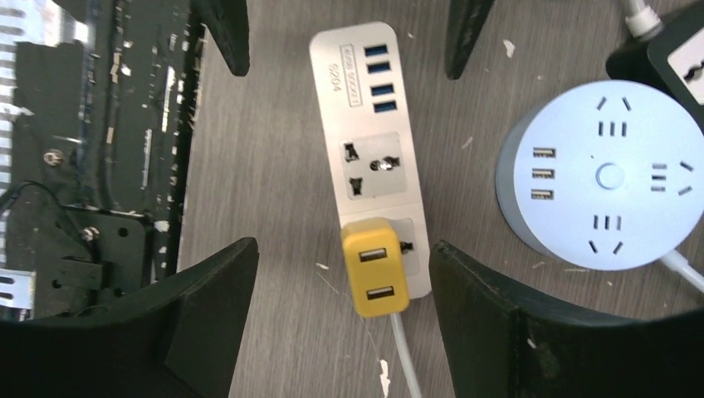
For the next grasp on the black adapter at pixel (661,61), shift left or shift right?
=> Right
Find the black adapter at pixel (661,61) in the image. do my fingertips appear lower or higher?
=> Lower
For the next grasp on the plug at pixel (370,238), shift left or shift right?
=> Right
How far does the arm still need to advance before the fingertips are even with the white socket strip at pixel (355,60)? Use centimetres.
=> Approx. 10.4 cm
